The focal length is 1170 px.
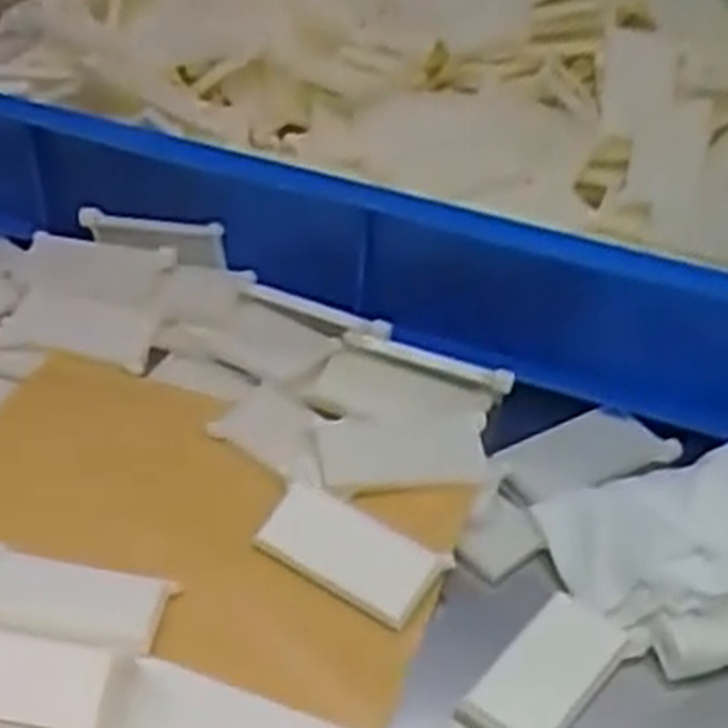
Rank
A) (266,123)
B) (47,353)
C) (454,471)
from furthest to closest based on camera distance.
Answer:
(266,123)
(47,353)
(454,471)

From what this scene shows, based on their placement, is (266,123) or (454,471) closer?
(454,471)

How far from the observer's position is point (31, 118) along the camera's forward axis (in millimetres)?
577

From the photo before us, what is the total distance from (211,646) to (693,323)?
0.801 ft

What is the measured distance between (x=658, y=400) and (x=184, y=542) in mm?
249

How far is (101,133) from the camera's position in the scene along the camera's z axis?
0.57 m

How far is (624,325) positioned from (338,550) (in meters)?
0.17

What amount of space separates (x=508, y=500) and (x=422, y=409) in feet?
0.20

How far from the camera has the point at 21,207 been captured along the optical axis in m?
0.62

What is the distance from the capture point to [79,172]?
58.6 cm

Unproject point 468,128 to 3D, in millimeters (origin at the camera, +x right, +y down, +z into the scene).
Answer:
(53, -122, 646)

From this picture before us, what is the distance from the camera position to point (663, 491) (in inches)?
20.17

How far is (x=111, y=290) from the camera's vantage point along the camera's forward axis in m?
0.59

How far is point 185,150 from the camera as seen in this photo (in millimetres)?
557

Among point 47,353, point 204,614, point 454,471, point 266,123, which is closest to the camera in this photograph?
point 204,614

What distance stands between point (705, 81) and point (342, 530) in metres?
0.34

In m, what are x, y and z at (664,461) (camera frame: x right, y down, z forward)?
(0.131, 0.044, 0.534)

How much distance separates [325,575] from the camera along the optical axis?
1.545ft

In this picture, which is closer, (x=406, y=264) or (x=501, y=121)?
(x=406, y=264)

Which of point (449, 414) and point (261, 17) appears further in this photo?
point (261, 17)

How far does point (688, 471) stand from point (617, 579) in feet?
0.23

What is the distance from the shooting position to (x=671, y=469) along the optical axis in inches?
20.65

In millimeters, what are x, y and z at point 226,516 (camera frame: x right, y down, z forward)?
(-58, 64, 482)
